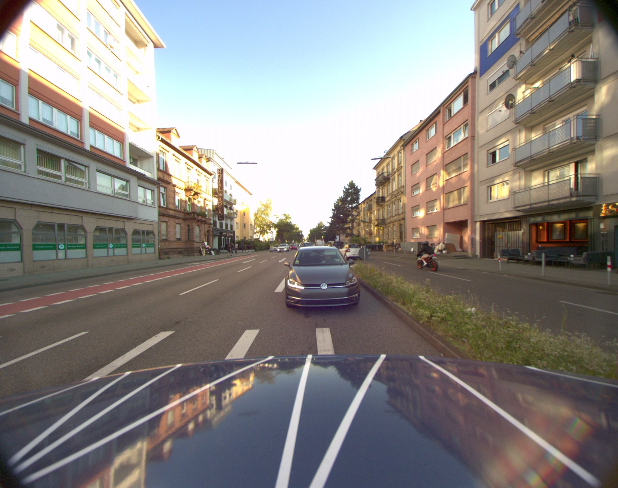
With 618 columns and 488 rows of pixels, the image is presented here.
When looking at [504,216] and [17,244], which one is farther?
[504,216]

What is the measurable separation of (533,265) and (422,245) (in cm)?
1259

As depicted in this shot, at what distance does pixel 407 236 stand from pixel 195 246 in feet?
94.9

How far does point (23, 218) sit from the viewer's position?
1182 centimetres

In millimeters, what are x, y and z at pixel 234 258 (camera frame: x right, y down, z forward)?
(-9370, 1529, 26967)

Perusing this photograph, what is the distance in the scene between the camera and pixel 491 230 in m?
17.7

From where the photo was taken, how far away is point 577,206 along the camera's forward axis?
37.3ft

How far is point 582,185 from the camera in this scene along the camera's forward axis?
1059cm

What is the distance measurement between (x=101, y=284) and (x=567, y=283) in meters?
20.3

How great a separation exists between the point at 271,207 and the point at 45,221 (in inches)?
1699

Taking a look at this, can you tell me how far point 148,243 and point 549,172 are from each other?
32.5 metres

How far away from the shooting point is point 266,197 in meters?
57.8

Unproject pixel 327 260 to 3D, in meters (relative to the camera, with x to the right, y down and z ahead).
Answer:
(0.53, 0.43, 6.68)

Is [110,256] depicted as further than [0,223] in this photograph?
Yes

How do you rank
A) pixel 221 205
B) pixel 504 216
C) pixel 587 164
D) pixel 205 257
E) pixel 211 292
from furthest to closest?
pixel 221 205, pixel 205 257, pixel 504 216, pixel 587 164, pixel 211 292

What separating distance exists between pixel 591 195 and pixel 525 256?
158 inches

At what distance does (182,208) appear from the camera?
2698 centimetres

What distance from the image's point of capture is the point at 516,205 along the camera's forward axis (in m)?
13.9

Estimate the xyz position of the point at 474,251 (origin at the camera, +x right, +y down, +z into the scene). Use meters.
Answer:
(13.91, 0.47, 18.42)

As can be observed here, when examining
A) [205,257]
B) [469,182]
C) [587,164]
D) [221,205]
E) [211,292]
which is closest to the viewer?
[211,292]

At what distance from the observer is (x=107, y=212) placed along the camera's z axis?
16451 millimetres

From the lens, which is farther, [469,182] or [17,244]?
[469,182]

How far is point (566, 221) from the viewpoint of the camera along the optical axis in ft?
39.6
